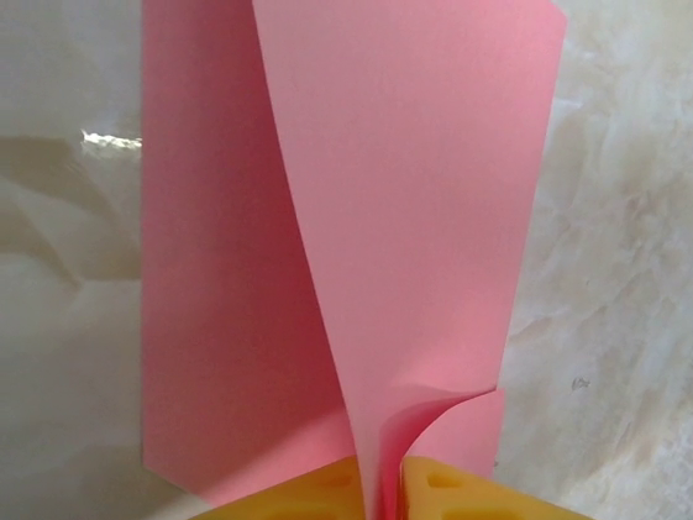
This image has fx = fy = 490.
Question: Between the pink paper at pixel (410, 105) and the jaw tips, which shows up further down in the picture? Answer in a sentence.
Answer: The jaw tips are further down in the picture.

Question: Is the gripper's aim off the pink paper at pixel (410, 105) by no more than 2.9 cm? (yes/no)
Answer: no

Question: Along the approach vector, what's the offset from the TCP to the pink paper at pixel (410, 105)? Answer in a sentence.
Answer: The forward distance from the fingertips along the gripper's axis to the pink paper at pixel (410, 105) is 3.2 cm.

